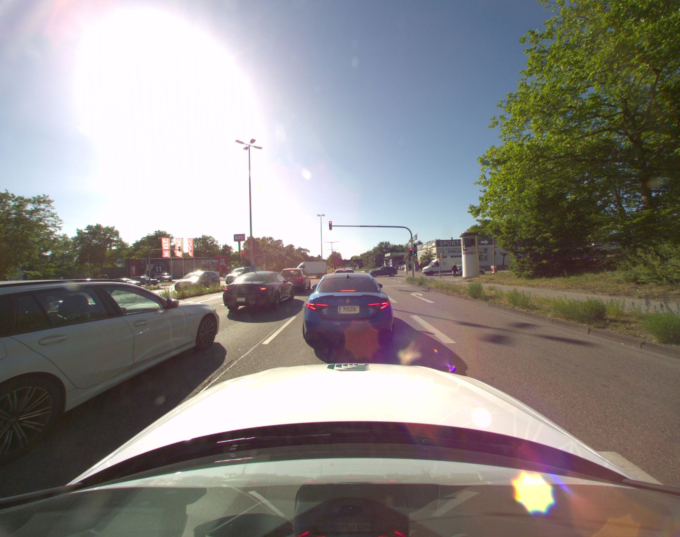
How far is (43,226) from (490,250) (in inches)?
2588

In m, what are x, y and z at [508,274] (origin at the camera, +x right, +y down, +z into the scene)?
(11.53, 0.53, 17.91)

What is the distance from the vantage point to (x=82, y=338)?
264 centimetres

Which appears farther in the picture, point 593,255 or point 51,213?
point 51,213

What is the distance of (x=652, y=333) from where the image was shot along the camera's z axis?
466cm

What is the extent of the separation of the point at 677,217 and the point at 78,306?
1635 cm

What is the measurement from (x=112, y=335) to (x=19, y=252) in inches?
1094

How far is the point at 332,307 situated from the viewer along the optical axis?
473cm

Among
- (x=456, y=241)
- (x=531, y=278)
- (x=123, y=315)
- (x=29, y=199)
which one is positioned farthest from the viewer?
(x=456, y=241)

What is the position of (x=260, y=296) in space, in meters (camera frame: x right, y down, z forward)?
(-2.88, 0.99, 8.76)

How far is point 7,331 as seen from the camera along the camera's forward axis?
213 cm

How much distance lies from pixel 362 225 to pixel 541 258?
14255 mm

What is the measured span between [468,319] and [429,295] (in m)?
6.63

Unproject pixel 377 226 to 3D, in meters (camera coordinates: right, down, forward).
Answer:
(3.17, -3.92, 24.81)

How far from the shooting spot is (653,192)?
10.9 metres

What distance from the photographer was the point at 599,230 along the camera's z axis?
11.2m

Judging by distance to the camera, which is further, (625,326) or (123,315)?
(625,326)

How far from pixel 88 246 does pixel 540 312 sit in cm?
10133

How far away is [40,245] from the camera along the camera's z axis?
71.2 feet

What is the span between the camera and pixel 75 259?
72653 millimetres

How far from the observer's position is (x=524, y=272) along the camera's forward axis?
15384mm

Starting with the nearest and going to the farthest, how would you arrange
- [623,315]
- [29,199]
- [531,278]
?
[623,315], [531,278], [29,199]
